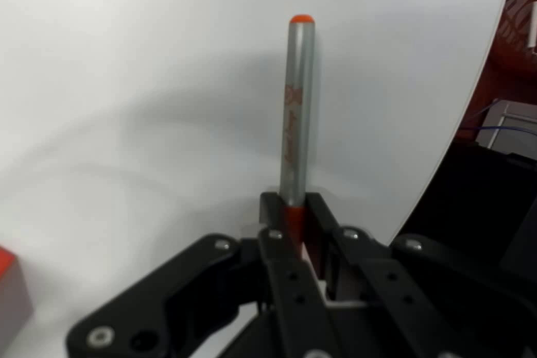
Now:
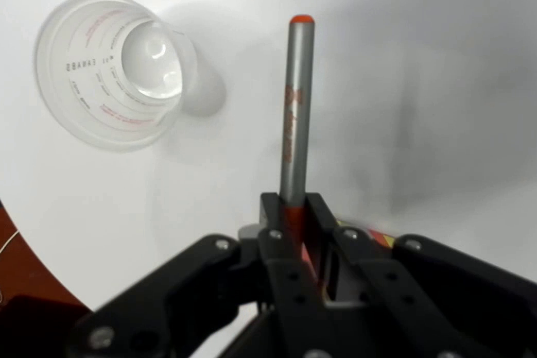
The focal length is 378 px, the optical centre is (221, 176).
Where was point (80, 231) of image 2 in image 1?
out of view
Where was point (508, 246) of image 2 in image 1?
hidden
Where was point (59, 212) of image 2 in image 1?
out of view
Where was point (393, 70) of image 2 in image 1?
out of view
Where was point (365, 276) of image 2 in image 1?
on the gripper
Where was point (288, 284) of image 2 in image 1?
on the gripper
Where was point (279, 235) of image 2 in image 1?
on the gripper
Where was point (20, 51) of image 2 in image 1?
out of view
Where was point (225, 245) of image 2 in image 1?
on the gripper
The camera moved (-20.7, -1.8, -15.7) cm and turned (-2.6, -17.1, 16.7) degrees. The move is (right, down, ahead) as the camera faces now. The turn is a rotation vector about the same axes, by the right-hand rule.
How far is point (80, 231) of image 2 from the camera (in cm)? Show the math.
Match in image 1: out of view, so can't triangulate
Depth ≈ 40.6 cm
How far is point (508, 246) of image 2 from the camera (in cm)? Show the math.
Match in image 1: hidden, so can't triangulate
Depth ≈ 34.9 cm
